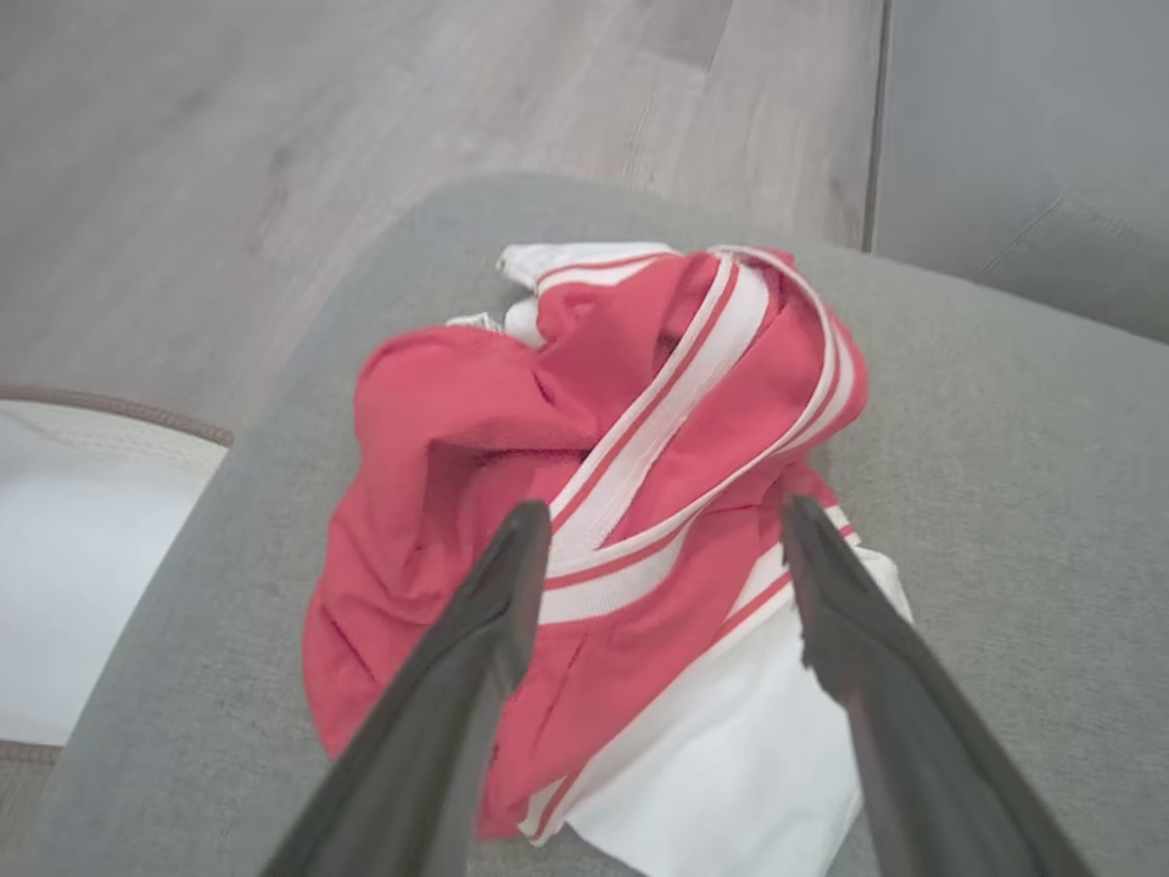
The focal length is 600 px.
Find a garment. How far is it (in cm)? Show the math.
Location: (614, 463)
Endpoints: (564, 830), (688, 253)
Span in pixels = √((688 − 564)² + (830 − 253)²) = 590 px
Actual span ≈ 19.2 cm
Distance from the camera = focal length × actual span / span in pixels = 600 × 19.2 / 590 = 19.5 cm
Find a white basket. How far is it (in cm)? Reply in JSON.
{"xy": [5, 548], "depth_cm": 42.7}
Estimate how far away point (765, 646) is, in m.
0.195
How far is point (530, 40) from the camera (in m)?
0.936
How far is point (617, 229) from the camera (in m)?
0.307
